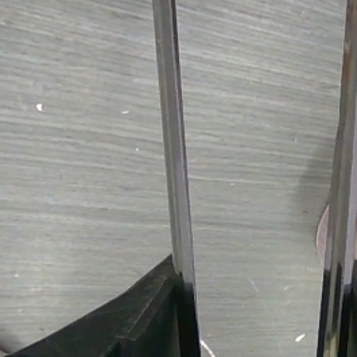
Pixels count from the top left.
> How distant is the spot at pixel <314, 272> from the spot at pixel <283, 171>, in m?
0.101 meters.
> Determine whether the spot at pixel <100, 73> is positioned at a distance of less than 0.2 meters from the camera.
No.
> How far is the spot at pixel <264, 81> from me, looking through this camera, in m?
0.259 meters.
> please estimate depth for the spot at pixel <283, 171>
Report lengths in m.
0.298 meters.
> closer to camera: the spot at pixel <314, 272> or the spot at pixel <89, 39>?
The spot at pixel <89, 39>.
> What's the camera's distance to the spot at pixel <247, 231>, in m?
0.322 meters.
